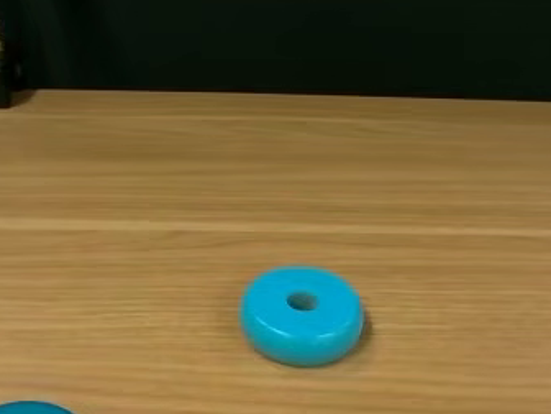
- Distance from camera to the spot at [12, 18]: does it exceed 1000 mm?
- no
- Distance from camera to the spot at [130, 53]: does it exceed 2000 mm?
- no
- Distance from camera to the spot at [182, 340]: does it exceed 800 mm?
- no
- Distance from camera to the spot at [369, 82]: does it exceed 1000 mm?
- no
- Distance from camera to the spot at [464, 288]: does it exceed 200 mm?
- yes
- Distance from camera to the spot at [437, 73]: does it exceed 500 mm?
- yes
